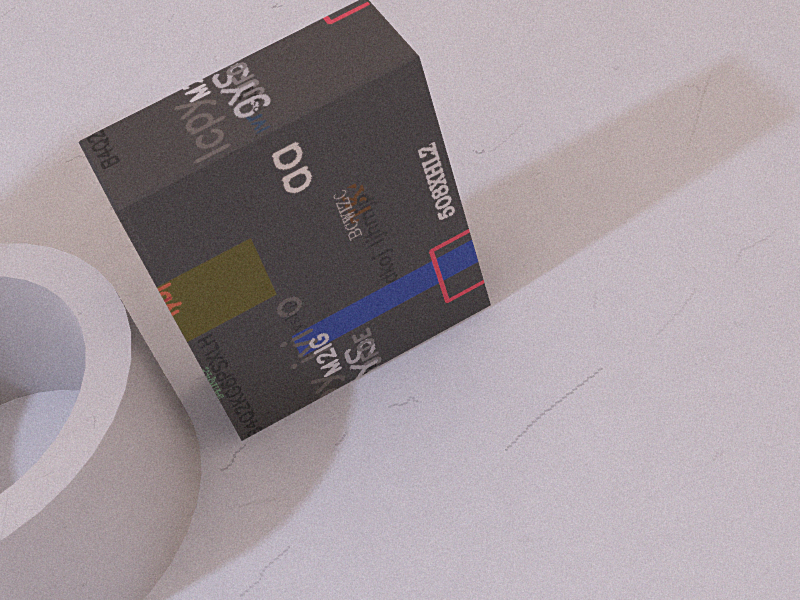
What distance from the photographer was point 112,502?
31.4cm

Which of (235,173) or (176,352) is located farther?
(176,352)

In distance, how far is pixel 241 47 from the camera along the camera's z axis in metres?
0.469

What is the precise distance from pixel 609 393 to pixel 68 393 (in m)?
0.149

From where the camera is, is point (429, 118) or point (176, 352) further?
point (176, 352)

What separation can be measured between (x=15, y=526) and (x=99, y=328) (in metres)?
0.054

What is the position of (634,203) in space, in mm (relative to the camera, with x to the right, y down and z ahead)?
(64, -26, 381)

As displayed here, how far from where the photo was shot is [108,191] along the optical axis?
0.982 ft

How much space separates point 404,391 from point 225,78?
0.308ft

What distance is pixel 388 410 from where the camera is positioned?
35.4 cm

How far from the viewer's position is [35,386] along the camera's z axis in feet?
1.263

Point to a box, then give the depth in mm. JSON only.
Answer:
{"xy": [297, 214], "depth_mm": 319}

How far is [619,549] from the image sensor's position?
12.34 inches

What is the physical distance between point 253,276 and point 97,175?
43 mm

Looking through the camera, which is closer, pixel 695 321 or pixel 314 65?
pixel 314 65

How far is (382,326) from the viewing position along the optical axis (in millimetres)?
355

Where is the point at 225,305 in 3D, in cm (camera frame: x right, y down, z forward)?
(-4.1, 0.1, 32.6)

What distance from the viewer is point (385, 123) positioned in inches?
12.33
